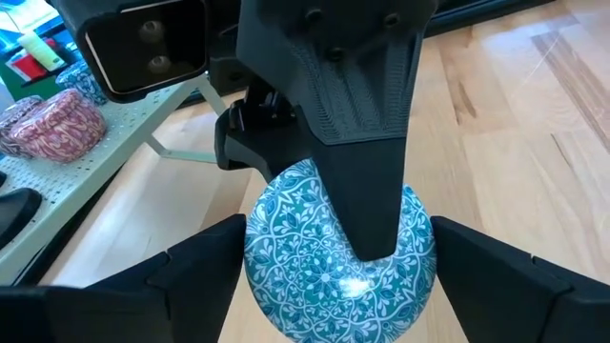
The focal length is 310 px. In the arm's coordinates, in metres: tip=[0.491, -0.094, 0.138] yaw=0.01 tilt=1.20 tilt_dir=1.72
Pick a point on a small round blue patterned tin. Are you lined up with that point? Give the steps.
Small round blue patterned tin: pixel (334, 298)
Going straight down, the gripper lands at: (336, 228)
Error right in the picture ≈ -0.001 m
Error up in the picture ≈ -0.027 m
Picture right, in the arm's axes = (cos(yaw), sin(yaw)) = (cos(0.01), sin(0.01)) = (1.000, 0.010)
Picture up, in the arm's axes = (-sin(yaw), cos(yaw)) = (-0.010, 1.000)
Move = error right × picture right + error up × picture up = -0.001 × (1.000, 0.010) + (-0.027) × (-0.010, 1.000) = (-0.001, -0.027) m
Goal = tip + move = (0.491, -0.094) + (-0.001, -0.027) = (0.490, -0.121) m
Length of the move = √((-0.001)² + (-0.027)²) = 0.027 m
Lined up (within 0.02 m)? 0.027 ≥ 0.02, so no
